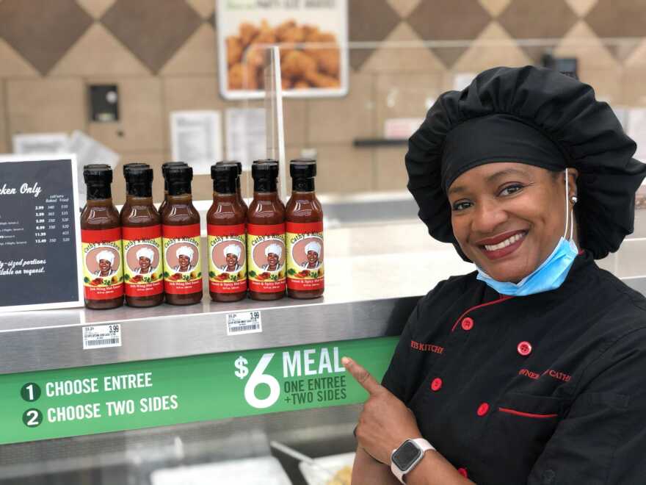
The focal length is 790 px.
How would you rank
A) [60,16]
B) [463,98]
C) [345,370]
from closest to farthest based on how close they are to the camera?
[463,98] < [345,370] < [60,16]

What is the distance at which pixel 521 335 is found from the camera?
1.33 m

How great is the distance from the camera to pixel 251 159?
144 inches

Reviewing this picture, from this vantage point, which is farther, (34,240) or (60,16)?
(60,16)

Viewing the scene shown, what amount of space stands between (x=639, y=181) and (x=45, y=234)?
1.10m

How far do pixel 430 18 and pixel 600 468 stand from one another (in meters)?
3.77

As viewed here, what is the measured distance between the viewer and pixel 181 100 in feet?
14.1

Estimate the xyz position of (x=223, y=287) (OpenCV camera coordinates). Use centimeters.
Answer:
(-20, 9, 158)

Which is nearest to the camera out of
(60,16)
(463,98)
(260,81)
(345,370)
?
(463,98)

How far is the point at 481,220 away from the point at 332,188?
120 inches

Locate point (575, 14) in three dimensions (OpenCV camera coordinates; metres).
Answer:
(1.52, -1.37, 4.77)

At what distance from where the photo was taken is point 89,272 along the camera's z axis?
5.05 ft

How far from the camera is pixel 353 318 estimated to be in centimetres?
162

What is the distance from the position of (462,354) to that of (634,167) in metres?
0.43

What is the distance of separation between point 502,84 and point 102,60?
3.28 m

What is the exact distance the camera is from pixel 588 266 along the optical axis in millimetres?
1357

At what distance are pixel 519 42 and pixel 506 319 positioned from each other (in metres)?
3.53

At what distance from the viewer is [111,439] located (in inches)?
70.0

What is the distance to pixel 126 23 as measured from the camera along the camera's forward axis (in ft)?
13.6

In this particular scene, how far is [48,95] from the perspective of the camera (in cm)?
412

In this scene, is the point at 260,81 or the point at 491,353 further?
the point at 260,81

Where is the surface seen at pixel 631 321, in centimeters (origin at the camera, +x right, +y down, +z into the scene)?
(48, 12, 124)
